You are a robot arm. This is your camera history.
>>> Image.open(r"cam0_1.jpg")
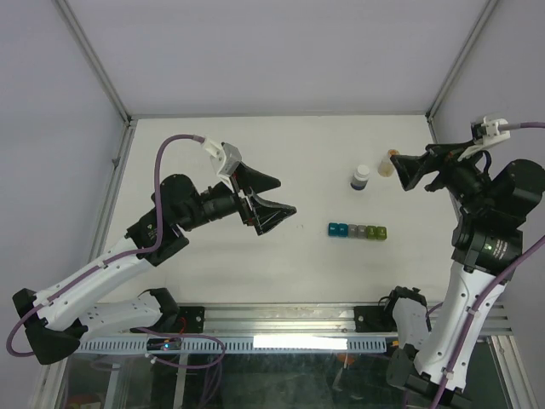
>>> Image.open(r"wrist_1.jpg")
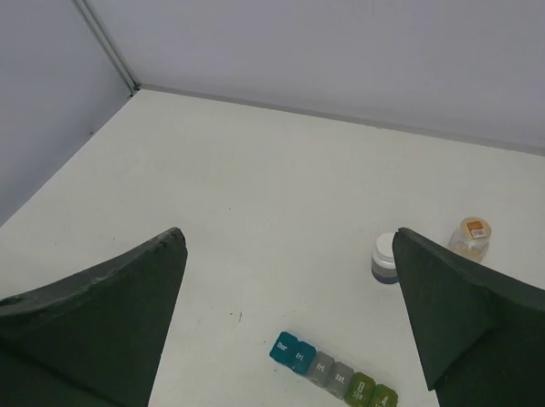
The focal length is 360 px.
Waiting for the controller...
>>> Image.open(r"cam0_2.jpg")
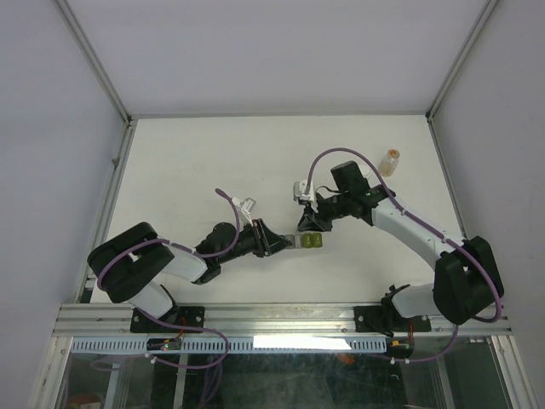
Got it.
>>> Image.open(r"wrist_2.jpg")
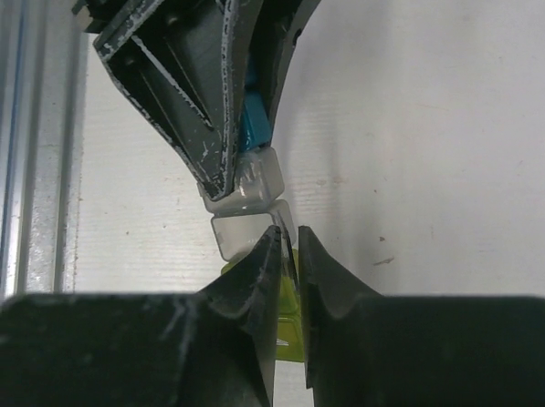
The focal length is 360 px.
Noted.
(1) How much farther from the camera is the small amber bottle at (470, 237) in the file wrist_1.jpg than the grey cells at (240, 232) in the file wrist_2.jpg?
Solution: 30.2 centimeters
